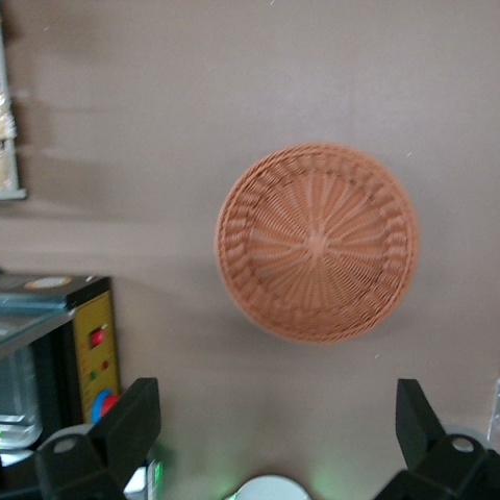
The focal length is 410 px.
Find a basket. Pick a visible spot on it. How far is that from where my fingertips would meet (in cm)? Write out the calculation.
Where the fingertips would meet: pixel (281, 384), depth ≈ 16.3 cm
Basket: pixel (318, 242), depth ≈ 62.8 cm
Ahead = object depth - fingertip depth = 62.8 - 16.3 = 46.5 cm
Right of the fingertips ≈ 2.3 cm
Down from the fingertips ≈ -7.3 cm
Total distance = √(ahead² + right² + down²) = √(46.5² + 2.3² + (-7.3)²) = 47.1 cm
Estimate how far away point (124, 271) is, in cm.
66.6
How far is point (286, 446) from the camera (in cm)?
71.6
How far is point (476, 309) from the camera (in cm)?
64.8
